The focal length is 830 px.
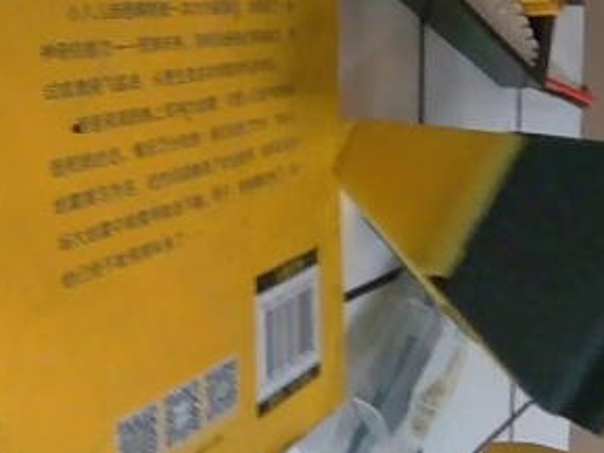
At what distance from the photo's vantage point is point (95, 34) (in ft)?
0.502

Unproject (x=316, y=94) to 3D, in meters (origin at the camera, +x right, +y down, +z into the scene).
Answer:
(0.004, -0.036, 0.226)

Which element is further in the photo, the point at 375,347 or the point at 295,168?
the point at 375,347

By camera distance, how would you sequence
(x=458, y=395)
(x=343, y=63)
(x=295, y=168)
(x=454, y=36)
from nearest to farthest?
(x=295, y=168) < (x=343, y=63) < (x=454, y=36) < (x=458, y=395)

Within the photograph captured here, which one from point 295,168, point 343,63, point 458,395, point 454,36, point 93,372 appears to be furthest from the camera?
point 458,395

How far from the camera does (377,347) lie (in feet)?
0.948

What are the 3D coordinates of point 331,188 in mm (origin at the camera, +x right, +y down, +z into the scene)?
(8, -11, 237)

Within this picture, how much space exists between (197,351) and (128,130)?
0.056m

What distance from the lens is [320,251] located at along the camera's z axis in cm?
23.5

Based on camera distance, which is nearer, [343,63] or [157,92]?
[157,92]

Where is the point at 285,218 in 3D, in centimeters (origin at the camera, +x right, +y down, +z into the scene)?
(-0.5, -0.2, 21.7)

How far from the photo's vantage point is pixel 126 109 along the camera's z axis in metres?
0.163

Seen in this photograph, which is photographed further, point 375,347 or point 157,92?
point 375,347

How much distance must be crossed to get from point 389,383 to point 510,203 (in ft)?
0.419

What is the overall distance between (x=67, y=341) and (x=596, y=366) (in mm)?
103

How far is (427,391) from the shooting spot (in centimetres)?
29.3

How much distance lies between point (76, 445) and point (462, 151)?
0.319ft

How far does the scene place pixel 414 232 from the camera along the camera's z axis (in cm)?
17.8

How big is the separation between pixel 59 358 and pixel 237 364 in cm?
5.9

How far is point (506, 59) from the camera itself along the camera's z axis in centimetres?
34.0

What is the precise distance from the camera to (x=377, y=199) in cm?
18.6

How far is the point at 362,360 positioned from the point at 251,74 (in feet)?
0.406

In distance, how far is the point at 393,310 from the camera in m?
0.297
